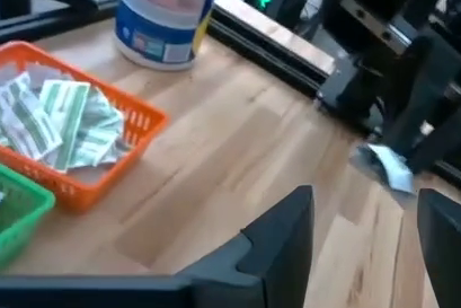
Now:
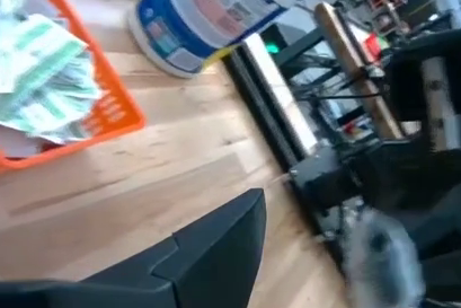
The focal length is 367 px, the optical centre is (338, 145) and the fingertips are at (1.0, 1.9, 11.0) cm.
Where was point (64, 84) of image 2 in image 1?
[94, 119]
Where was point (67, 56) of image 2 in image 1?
[83, 99]
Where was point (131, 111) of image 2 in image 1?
[154, 114]
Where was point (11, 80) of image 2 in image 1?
[57, 135]
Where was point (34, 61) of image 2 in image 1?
[63, 114]
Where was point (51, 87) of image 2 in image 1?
[87, 126]
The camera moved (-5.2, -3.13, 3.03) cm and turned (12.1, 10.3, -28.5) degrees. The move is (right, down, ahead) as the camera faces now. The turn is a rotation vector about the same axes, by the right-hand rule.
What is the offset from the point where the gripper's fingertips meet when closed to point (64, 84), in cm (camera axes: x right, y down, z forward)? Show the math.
Match in image 1: (94, 119)
Lens distortion: small
Without the rotation = (94, 119) rotated by (-12.1, -10.3, 28.5) degrees = (27, 51)
Shift in x = 27 - 64 = -37 px
Pixels from centre = 27 - 338 = -311 px
Depth = (focal length × move right - pixels from centre × move ahead) / shift = (367 × (-5.2) - (-311) × 3.03) / (-37) = (-1908.4 - (-942.33)) / (-37) = -966.07 / (-37) = 26.1 cm
Right of the camera ≈ -19.7 cm
Down from the camera ≈ -4.4 cm
Offset = (right, down, depth) - fingertips = (-19.7, -4.4, 26.1) - (1.0, 1.9, 11.0) = (-20.7, -6.3, 15.1) cm
Between the fingers? no
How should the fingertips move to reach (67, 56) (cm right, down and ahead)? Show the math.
Match in image 1: (83, 99)
Lens distortion: small
Without the rotation = (83, 99) rotated by (-12.1, -10.3, 28.5) degrees = (30, 28)
Shift in x = 30 - 67 = -37 px
Pixels from centre = 30 - 338 = -308 px
Depth = (focal length × move right - pixels from centre × move ahead) / shift = (367 × (-5.2) - (-308) × 3.03) / (-37) = (-1908.4 - (-933.24)) / (-37) = -975.16 / (-37) = 26.4 cm
Right of the camera ≈ -19.8 cm
Down from the camera ≈ -6.5 cm
Offset = (right, down, depth) - fingertips = (-19.8, -6.5, 26.4) - (1.0, 1.9, 11.0) = (-20.8, -8.4, 15.4) cm
Between the fingers? no
